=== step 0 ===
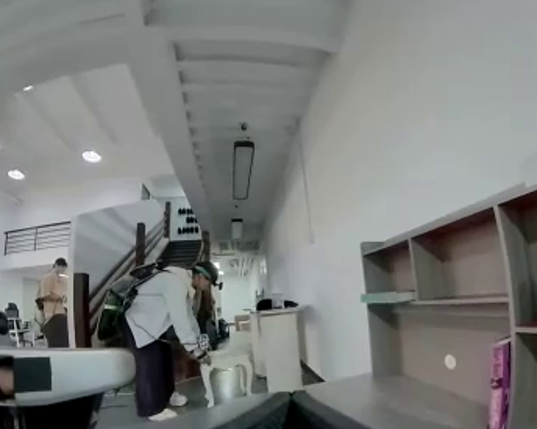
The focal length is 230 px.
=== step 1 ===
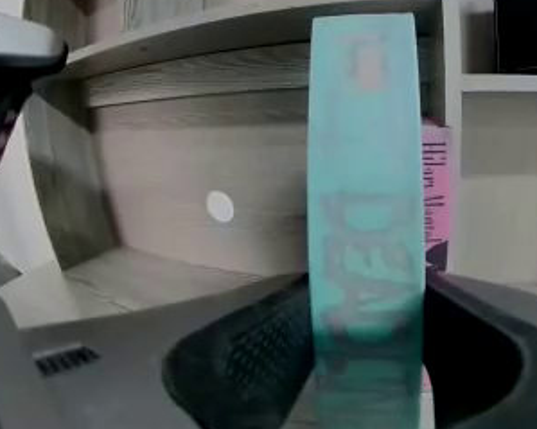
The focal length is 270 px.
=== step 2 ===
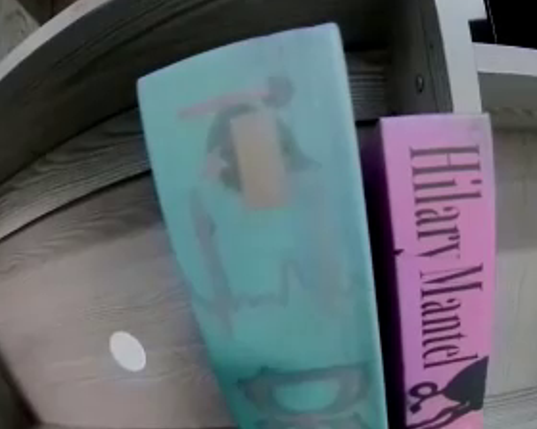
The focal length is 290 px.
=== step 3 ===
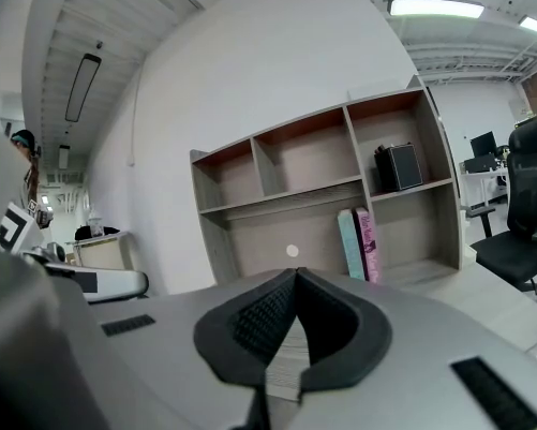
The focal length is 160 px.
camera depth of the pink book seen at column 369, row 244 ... 36 centimeters
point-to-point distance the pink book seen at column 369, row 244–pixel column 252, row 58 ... 93 centimeters
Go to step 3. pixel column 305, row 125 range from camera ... 46 centimeters
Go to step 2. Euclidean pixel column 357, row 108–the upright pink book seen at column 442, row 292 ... 17 centimeters
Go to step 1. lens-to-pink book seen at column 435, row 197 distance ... 14 centimeters
